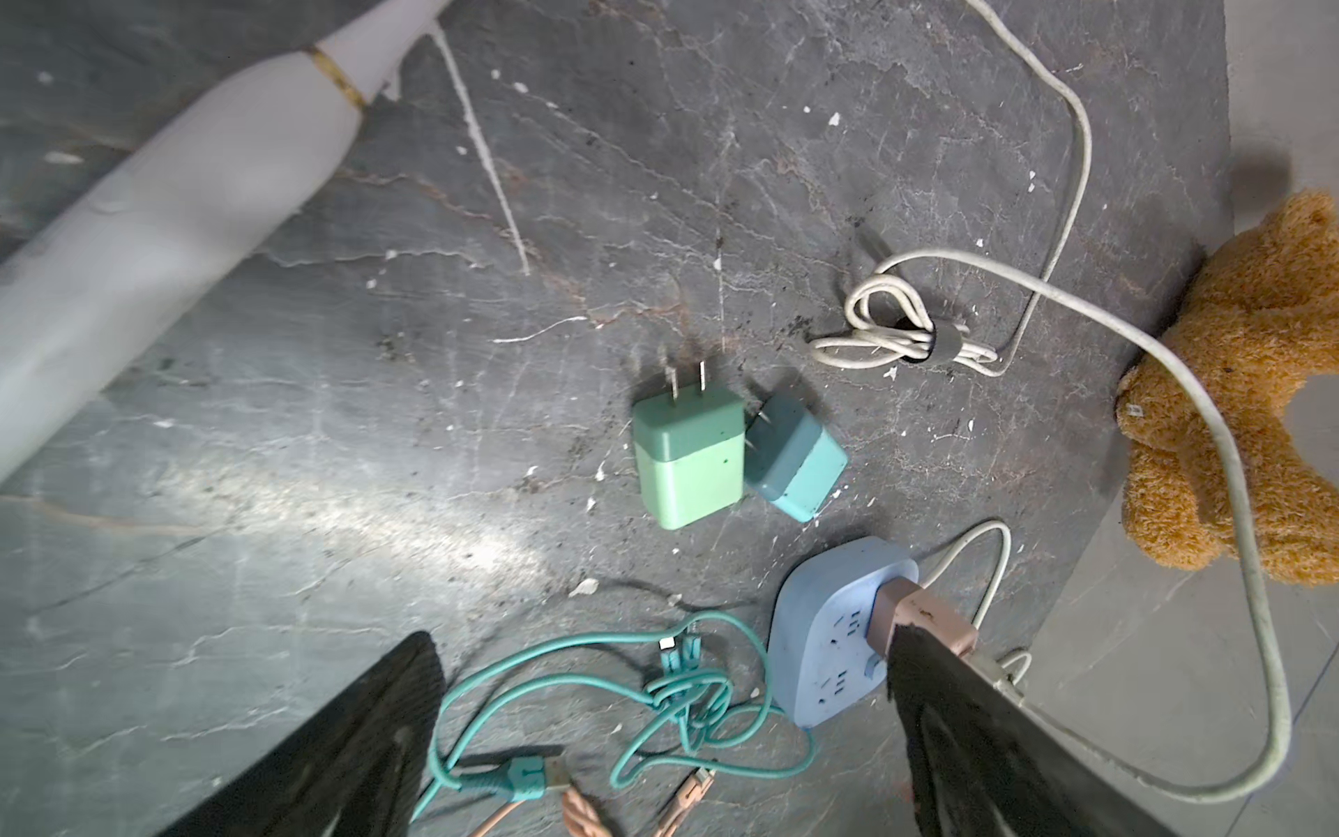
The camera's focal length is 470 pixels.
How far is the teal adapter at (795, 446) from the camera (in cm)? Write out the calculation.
True span ≈ 4.0 cm
Opposite edges: (764, 498), (814, 417)
Span in the image = √((814 - 764)² + (498 - 417)²) = 95 px
Distance from the camera = focal length × true span / span in the image = 470 × 4.0 / 95 = 19.8 cm
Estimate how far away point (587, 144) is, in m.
0.154
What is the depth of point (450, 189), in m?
0.139
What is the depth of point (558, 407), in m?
0.176
